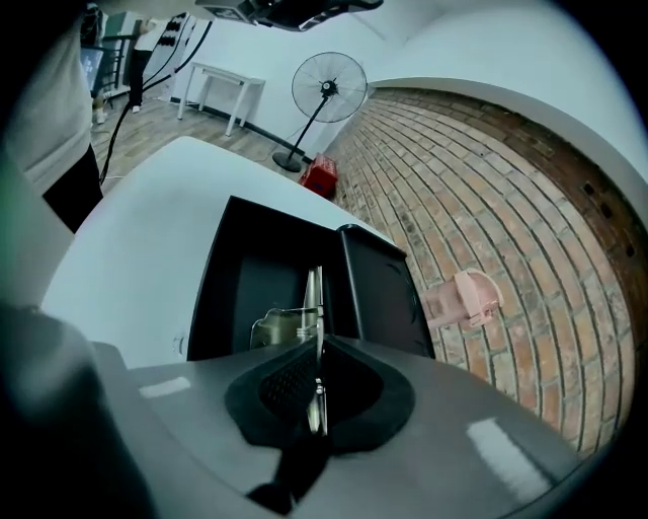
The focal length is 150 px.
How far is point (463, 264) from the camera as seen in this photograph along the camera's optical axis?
36.7cm

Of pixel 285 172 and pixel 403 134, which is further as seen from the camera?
pixel 285 172

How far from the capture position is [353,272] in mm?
150

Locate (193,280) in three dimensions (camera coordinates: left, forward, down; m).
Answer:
(0.123, 0.120, 0.020)

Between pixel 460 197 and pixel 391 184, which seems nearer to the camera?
pixel 460 197

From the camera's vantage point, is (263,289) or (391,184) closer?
(263,289)

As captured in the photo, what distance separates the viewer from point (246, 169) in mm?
236

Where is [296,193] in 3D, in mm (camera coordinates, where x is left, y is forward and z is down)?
(54, 288, -132)

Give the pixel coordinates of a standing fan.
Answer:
(328, 86)

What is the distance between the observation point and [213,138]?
1297 millimetres

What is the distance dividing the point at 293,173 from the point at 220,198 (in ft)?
6.300

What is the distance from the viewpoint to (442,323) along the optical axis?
23.2 centimetres

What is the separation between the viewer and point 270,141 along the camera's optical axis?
6.417 feet

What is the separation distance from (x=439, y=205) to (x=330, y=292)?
583mm

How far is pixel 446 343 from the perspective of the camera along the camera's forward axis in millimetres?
336

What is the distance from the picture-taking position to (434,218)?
0.485m

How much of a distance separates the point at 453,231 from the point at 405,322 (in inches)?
17.70

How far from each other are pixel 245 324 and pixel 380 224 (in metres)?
0.719
